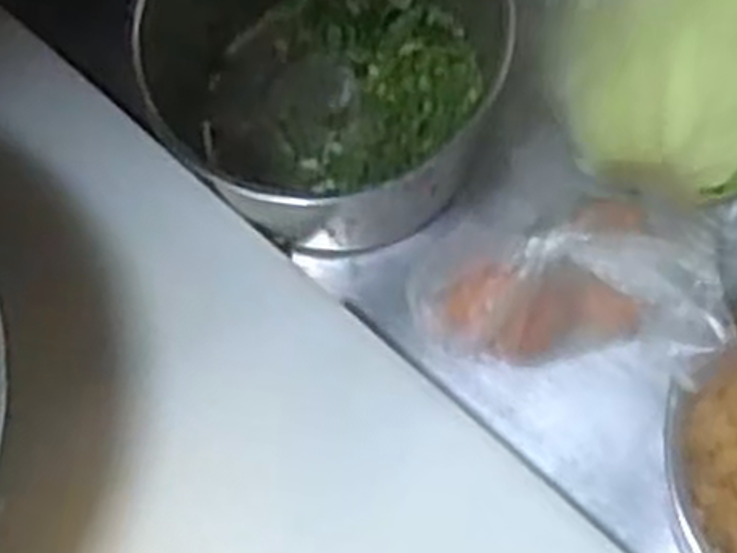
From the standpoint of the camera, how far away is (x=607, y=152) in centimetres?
49.4

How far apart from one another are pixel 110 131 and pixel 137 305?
0.281ft

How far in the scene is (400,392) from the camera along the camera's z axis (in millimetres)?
528

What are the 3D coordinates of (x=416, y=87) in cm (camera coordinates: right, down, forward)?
(2.2, -8.8, 57.8)

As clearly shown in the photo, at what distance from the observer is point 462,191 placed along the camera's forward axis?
573 mm

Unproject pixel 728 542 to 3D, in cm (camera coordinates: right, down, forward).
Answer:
(13.0, 9.6, 44.8)

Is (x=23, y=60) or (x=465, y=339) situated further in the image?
(x=23, y=60)

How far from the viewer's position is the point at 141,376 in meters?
0.54

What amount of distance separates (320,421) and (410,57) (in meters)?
0.18

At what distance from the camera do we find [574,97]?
50.1 cm

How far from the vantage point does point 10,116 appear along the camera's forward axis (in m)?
0.57

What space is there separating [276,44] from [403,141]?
8.4cm

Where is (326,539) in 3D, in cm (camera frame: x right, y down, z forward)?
(-1.7, 10.7, 51.3)

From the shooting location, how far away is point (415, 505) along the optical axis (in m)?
0.52

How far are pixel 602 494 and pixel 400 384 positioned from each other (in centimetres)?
9.7

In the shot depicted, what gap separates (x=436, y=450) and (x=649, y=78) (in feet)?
0.57

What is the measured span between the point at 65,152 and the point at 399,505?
217mm

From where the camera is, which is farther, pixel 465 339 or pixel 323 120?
pixel 323 120

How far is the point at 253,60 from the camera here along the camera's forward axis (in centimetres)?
59.7

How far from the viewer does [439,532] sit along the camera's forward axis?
0.51m
